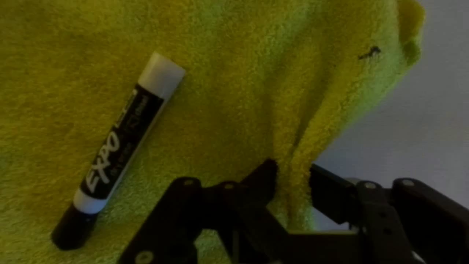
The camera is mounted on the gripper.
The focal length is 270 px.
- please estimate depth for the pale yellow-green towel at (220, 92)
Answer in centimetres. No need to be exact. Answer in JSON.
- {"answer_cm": 15}
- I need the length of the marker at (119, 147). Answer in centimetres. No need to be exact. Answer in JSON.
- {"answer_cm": 12}
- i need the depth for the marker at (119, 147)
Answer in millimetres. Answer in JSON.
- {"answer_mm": 144}
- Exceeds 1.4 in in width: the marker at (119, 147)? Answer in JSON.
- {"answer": false}
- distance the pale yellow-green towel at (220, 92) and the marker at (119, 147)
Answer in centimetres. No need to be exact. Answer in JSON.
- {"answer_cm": 6}
